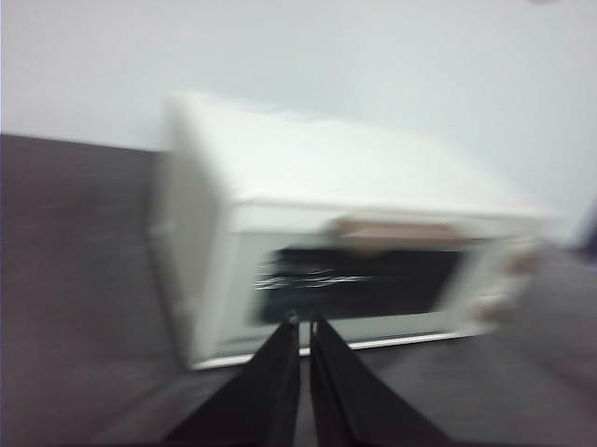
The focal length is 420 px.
**Depth order question: does the oven at (354, 242) come after the point at (463, 413) going away from the camera?
a: No
b: Yes**
a

**closer one? the point at (63, 131) / the point at (559, 139)
a: the point at (63, 131)
b: the point at (559, 139)**
a

**Determine whether the point at (22, 154) is located at a distance greater than 38 inches from the camera.
a: No
b: Yes**
a

**How much distance separates the camera from the point at (544, 334)?
a: 25 inches
b: 41 inches
c: 111 inches
d: 68 inches**
a

**Say the depth of the point at (20, 280).
a: 17 inches
b: 2 inches
c: 9 inches
d: 4 inches**
a

